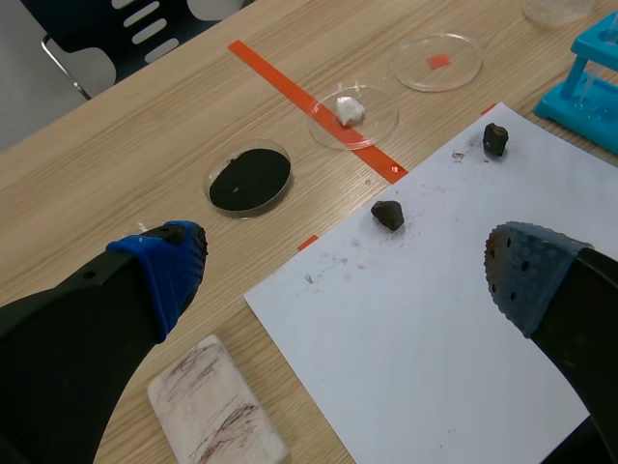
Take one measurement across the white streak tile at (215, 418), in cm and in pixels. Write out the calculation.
Physical size: about 6.2 cm
Edges: (171, 446), (253, 395)
Size in pixels = sqrt((253 - 171)^2 + (446 - 395)^2) = 97 px
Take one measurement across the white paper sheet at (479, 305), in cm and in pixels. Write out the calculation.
Physical size: about 21.2 cm
Edges: (392, 187), (572, 430)
Size in pixels = sqrt((572 - 392)^2 + (430 - 187)^2) = 302 px
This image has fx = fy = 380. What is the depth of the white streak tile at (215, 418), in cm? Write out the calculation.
Depth = focal length * physical size / size in pixels = 380 * 6.2 / 97 = 24.3 cm
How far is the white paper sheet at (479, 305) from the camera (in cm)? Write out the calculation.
Depth = focal length * physical size / size in pixels = 380 * 21.2 / 302 = 26.7 cm
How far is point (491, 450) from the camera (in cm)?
22.6
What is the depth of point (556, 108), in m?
0.326
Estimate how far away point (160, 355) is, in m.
0.300
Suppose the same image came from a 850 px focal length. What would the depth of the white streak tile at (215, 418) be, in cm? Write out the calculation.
Depth = focal length * physical size / size in pixels = 850 * 6.2 / 97 = 54.3 cm
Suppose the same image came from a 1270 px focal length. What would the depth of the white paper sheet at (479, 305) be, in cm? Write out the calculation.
Depth = focal length * physical size / size in pixels = 1270 * 21.2 / 302 = 89.2 cm
